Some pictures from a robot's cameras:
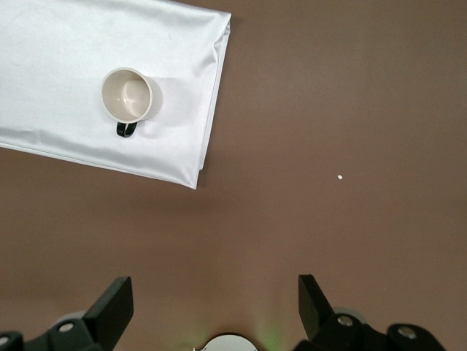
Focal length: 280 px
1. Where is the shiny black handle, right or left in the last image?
left
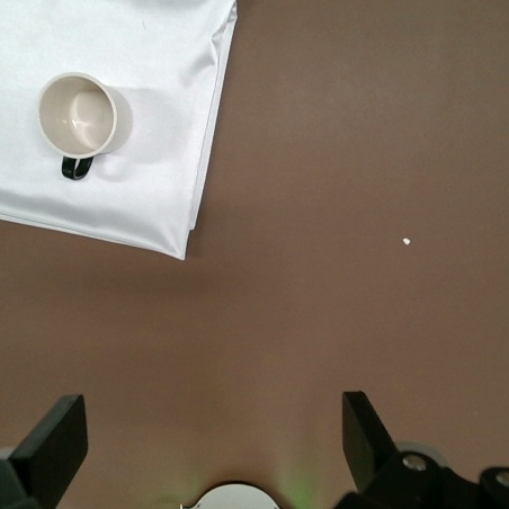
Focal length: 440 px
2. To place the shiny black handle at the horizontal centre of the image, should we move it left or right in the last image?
right
